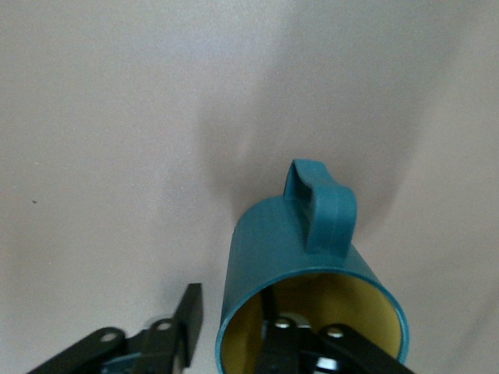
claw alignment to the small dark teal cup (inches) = right 1.1, then up 1.6
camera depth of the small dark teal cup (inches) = 5.0
